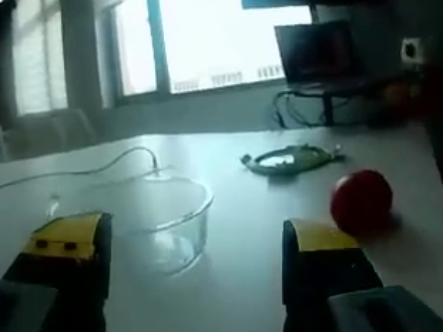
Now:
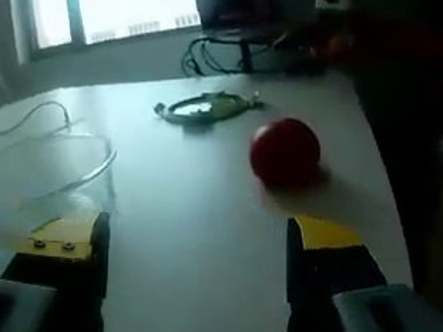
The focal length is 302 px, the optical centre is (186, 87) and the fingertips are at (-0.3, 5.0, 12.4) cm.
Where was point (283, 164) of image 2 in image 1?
[358, 212]
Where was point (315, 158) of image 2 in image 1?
[387, 206]
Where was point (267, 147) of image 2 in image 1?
[345, 196]
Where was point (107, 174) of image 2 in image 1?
[202, 219]
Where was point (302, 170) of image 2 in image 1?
[375, 217]
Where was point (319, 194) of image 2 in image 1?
[389, 240]
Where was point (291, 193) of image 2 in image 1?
[364, 238]
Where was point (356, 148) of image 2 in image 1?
[427, 198]
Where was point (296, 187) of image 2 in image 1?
[369, 233]
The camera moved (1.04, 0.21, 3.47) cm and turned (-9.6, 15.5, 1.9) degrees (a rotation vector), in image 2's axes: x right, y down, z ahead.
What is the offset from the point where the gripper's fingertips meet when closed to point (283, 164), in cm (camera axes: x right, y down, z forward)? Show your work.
Same point in image 1: (358, 212)
Lens distortion: too large to triangulate
Estimated depth ≈ 25.0 cm
Right of the camera ≈ 8.6 cm
Down from the camera ≈ 6.8 cm
Offset = (right, down, depth) - fingertips = (8.6, 6.8, 25.0) - (-0.3, 5.0, 12.4) = (8.9, 1.8, 12.6) cm
Between the fingers? no
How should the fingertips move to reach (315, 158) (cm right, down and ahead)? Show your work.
Same point in image 1: (387, 206)
Lens distortion: too large to triangulate
Estimated depth ≈ 25.3 cm
Right of the camera ≈ 11.8 cm
Down from the camera ≈ 6.6 cm
Offset = (right, down, depth) - fingertips = (11.8, 6.6, 25.3) - (-0.3, 5.0, 12.4) = (12.1, 1.6, 12.9) cm
Between the fingers? no
